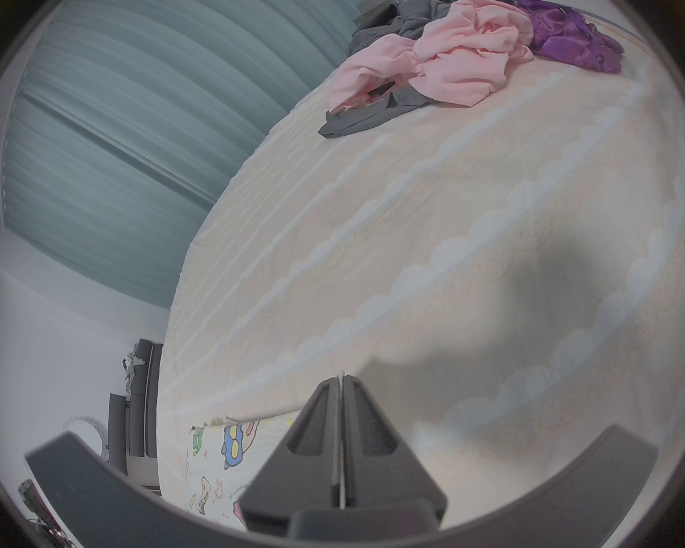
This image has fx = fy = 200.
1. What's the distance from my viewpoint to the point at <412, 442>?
roughly 7.9 centimetres
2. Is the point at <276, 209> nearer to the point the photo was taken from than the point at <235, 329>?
no
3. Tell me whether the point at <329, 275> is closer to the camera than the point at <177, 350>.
yes
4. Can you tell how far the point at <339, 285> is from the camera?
roughly 14.8 centimetres
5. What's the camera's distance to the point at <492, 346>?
roughly 7.5 centimetres
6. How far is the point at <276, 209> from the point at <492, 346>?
roughly 30.6 centimetres
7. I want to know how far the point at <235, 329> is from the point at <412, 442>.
roughly 23.2 centimetres
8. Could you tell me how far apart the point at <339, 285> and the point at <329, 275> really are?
roughly 1.6 centimetres
